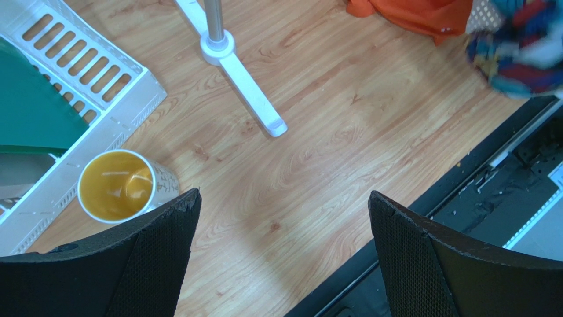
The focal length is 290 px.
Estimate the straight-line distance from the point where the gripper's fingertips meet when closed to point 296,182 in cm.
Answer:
32.6

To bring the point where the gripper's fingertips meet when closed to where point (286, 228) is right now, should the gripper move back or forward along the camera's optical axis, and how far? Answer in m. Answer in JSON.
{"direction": "forward", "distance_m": 0.311}

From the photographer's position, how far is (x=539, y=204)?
0.508m

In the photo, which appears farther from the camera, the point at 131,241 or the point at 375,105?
the point at 375,105

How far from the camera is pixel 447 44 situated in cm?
54.8

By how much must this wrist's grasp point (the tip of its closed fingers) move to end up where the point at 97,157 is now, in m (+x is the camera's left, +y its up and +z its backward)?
(0.220, 0.023, -0.183)

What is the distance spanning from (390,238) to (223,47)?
1.431ft

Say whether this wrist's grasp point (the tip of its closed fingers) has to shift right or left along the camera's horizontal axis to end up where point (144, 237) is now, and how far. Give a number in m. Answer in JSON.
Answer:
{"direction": "left", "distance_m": 0.044}

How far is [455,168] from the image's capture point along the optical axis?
520mm

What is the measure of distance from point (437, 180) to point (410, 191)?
5.5 cm

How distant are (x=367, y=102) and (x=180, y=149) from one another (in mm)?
330

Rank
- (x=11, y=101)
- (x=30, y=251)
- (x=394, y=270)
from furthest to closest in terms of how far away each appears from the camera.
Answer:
(x=30, y=251), (x=11, y=101), (x=394, y=270)

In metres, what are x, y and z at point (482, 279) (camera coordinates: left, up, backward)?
(-0.044, -0.027, -0.063)

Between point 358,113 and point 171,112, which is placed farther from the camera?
point 358,113

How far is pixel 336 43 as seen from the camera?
0.524 m

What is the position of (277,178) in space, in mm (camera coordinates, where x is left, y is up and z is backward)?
(13, -28, -472)

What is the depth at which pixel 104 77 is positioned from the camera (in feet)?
1.536

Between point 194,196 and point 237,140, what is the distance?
0.340 m

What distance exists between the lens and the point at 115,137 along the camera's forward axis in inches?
16.73

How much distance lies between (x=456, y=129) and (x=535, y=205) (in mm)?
193

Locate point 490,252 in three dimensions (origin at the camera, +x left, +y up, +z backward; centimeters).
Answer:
(-5.3, -2.4, -7.3)

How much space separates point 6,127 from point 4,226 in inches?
5.43

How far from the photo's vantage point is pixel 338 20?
53.3 cm

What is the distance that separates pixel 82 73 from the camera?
463mm

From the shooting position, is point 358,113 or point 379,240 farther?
point 358,113

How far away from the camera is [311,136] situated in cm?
49.0

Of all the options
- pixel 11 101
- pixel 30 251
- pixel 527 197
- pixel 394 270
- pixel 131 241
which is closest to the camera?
pixel 131 241
